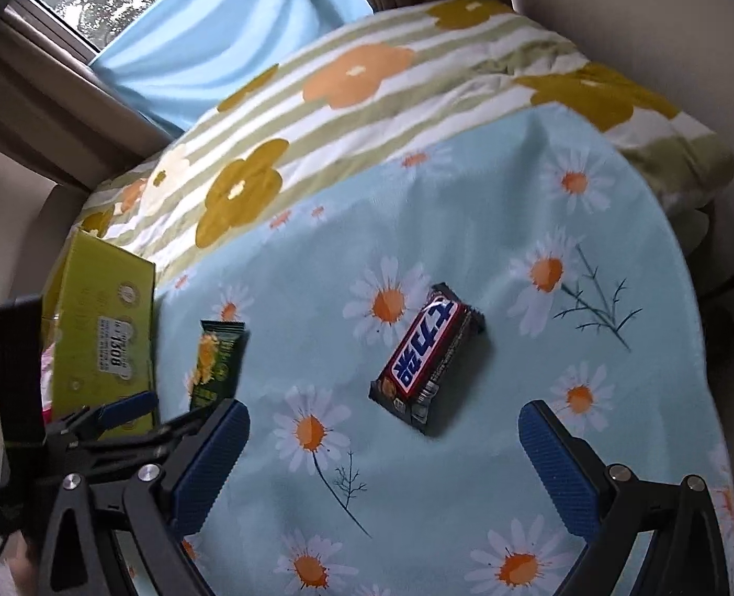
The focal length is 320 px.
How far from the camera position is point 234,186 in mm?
628

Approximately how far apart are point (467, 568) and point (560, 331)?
0.134 metres

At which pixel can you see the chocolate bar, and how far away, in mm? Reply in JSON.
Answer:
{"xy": [426, 356], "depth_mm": 151}

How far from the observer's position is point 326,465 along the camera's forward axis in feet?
0.552

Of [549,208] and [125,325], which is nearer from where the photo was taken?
[549,208]

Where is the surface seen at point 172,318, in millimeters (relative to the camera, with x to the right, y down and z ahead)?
(-196, 18, 281)

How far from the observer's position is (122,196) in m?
0.940

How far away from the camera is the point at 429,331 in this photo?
6.10 inches

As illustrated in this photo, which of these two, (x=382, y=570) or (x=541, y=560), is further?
(x=382, y=570)

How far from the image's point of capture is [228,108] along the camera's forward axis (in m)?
0.798

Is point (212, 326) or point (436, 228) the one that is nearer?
point (436, 228)

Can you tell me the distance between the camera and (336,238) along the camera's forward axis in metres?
0.225

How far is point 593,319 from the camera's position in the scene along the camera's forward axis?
134 millimetres

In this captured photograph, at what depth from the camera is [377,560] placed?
0.442 ft

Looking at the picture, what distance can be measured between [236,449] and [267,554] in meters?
0.144

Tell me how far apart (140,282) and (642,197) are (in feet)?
1.387

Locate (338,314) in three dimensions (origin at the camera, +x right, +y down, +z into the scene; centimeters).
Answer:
(-1.8, 1.1, 20.1)

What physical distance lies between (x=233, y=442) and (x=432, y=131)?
1.488 ft
